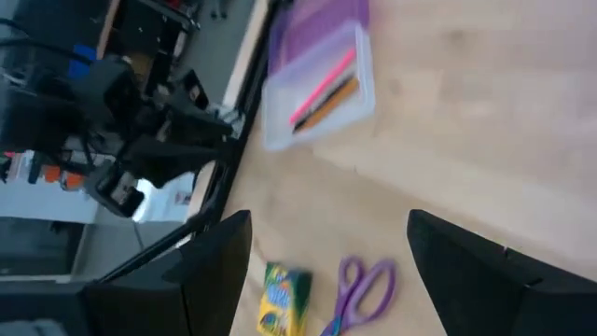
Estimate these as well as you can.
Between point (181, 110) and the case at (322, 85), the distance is 231mm.
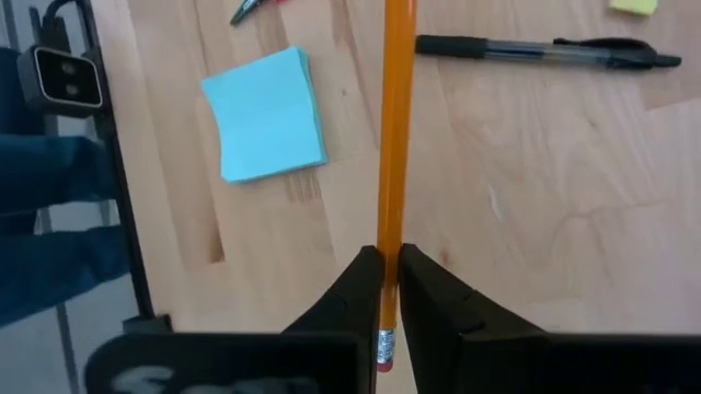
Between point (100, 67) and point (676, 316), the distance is 444mm.
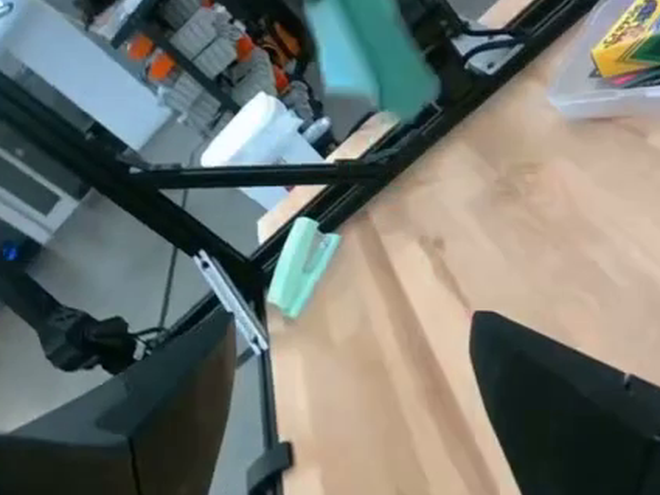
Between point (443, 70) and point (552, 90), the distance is 144mm.
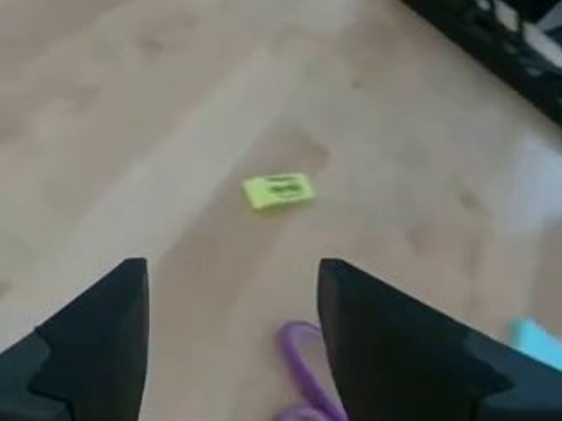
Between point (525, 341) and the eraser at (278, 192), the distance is 198mm.
